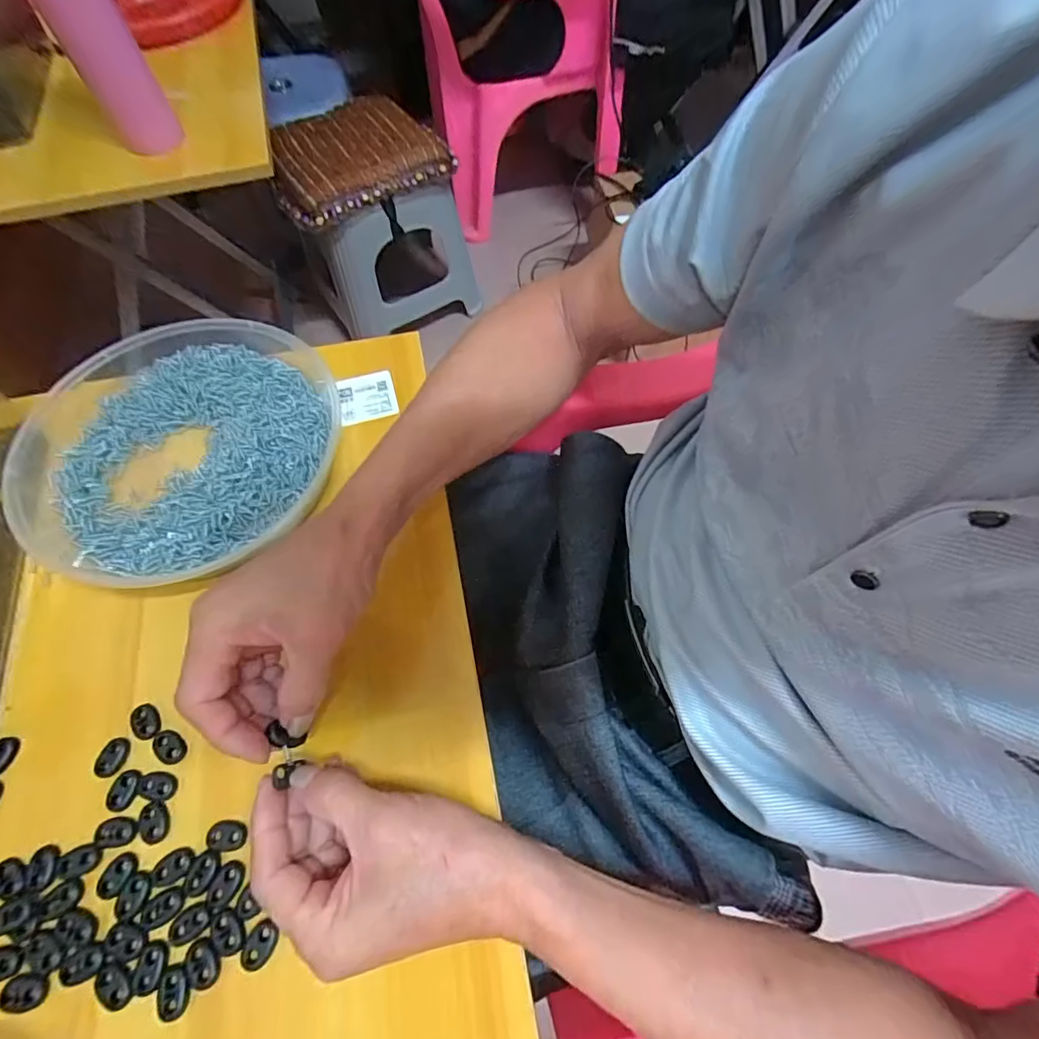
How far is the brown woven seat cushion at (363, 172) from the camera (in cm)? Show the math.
Edges: (280, 204), (445, 141)
Real span ~ 30.7 cm
Span in pixels = sqrt((445 - 280)**2 + (204 - 141)**2) = 177 px
Focal length ~ 520 px
Distance from the camera = focal length * real span / span in pixels = 520 * 30.7 / 177 = 90.2 cm
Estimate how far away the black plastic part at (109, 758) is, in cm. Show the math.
Edges: (127, 739), (98, 777)
Real span ~ 2.9 cm
Span in pixels = sqrt((127 - 98)**2 + (777 - 739)**2) = 48 px
Distance from the camera = focal length * real span / span in pixels = 520 * 2.9 / 48 = 31.4 cm
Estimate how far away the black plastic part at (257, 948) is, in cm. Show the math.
Edges: (271, 921), (246, 971)
Real span ~ 2.9 cm
Span in pixels = sqrt((271 - 246)**2 + (971 - 921)**2) = 56 px
Distance from the camera = focal length * real span / span in pixels = 520 * 2.9 / 56 = 26.9 cm
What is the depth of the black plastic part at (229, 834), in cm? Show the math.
Edges: (206, 836), (247, 836)
Real span ~ 2.4 cm
Span in pixels = 247 - 206 = 41 px
Distance from the camera = focal length * real span / span in pixels = 520 * 2.4 / 41 = 30.4 cm
